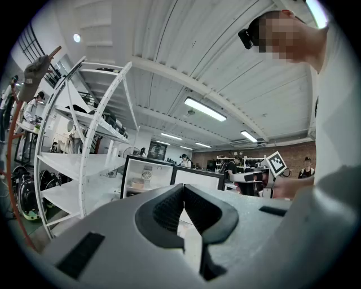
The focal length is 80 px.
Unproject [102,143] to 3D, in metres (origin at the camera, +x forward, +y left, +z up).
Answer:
(3.857, 4.562, 0.001)

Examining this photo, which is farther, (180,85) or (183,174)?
(180,85)

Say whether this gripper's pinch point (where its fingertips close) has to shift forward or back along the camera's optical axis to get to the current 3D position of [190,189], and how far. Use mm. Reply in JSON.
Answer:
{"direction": "back", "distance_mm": 21}

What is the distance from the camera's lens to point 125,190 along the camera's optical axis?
576 millimetres

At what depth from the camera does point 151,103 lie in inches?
103.32

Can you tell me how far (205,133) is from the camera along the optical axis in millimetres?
3910

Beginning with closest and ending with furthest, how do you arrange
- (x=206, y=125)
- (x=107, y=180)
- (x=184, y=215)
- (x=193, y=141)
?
(x=184, y=215), (x=107, y=180), (x=206, y=125), (x=193, y=141)

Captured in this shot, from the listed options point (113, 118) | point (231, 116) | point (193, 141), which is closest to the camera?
point (113, 118)

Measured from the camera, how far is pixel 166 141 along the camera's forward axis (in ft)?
15.872

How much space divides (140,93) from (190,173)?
2.617 m

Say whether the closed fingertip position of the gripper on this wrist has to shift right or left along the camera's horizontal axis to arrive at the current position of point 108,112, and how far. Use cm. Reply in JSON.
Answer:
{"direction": "left", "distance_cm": 89.1}

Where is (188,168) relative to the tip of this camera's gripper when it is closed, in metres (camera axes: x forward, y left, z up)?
(0.563, -0.043, -0.148)

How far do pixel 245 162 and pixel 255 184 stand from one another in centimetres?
451.1

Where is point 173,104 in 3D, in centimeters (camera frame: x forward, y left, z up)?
(248.2, 24.0, 120.1)

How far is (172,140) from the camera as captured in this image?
486.7cm

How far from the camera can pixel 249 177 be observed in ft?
0.700

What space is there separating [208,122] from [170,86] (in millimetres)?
1937

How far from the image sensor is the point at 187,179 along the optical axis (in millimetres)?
652

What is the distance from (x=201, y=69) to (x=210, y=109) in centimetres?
87.2

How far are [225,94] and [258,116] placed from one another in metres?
1.402

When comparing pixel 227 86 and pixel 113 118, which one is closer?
pixel 113 118

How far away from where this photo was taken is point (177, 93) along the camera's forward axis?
6.655 feet

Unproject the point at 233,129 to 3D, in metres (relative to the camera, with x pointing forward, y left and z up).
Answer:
(3.192, -2.151, 0.563)

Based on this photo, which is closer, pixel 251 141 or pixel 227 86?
pixel 227 86

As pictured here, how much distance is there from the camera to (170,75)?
1298 millimetres

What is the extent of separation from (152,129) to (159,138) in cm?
63.8

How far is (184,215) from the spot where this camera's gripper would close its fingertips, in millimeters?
697
